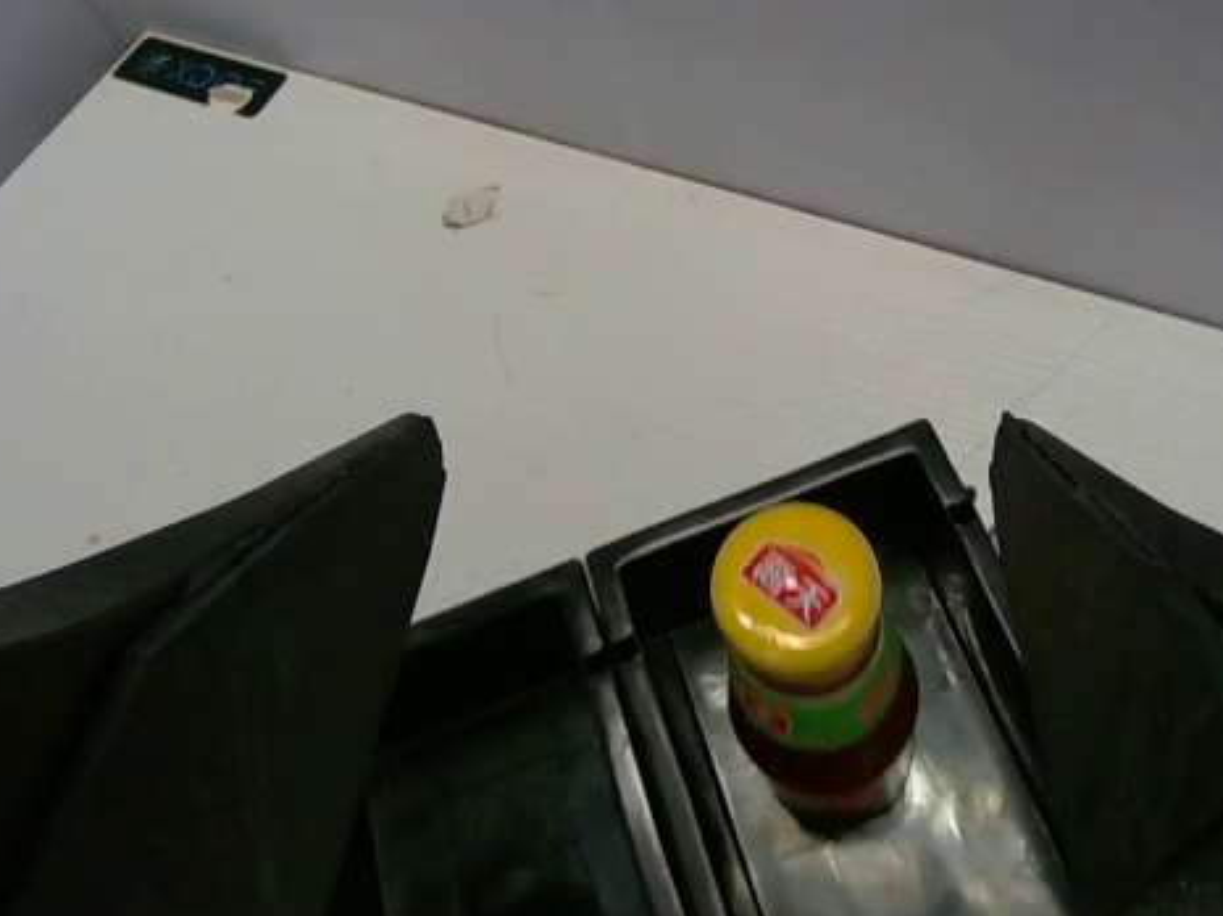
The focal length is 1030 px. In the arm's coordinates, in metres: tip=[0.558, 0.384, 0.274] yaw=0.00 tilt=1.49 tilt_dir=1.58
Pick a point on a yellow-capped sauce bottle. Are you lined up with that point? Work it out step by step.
Yellow-capped sauce bottle: pixel (824, 693)
Going straight down, the gripper lands at: (764, 589)
Gap right in the picture ≈ 0.009 m
Gap up in the picture ≈ -0.013 m
Picture right, in the arm's axes = (cos(yaw), sin(yaw)) = (cos(0.00), sin(0.00)) = (1.000, 0.000)
Picture up, in the arm's axes = (-sin(yaw), cos(yaw)) = (0.000, 1.000)
Move = gap right × picture right + gap up × picture up = 0.009 × (1.000, 0.000) + (-0.013) × (0.000, 1.000) = (0.009, -0.013) m
Target = tip + move = (0.558, 0.384) + (0.009, -0.013) = (0.567, 0.371) m
Distance to move = √(0.009² + (-0.013)²) = 0.016 m
Lined up (within 0.02 m)? 0.016 < 0.02, so yes
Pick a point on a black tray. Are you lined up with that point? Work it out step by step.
Black tray: pixel (958, 867)
Going straight down, the gripper lands at: (764, 589)
Gap right in the picture ≈ 0.041 m
Gap up in the picture ≈ -0.027 m
Picture right, in the arm's axes = (cos(yaw), sin(yaw)) = (cos(0.00), sin(0.00)) = (1.000, 0.000)
Picture up, in the arm's axes = (-sin(yaw), cos(yaw)) = (0.000, 1.000)
Move = gap right × picture right + gap up × picture up = 0.041 × (1.000, 0.000) + (-0.027) × (0.000, 1.000) = (0.041, -0.027) m
Target = tip + move = (0.558, 0.384) + (0.041, -0.027) = (0.599, 0.357) m
Distance to move = √(0.041² + (-0.027)²) = 0.049 m
Lined up (within 0.02 m)? 0.049 ≥ 0.02, so no
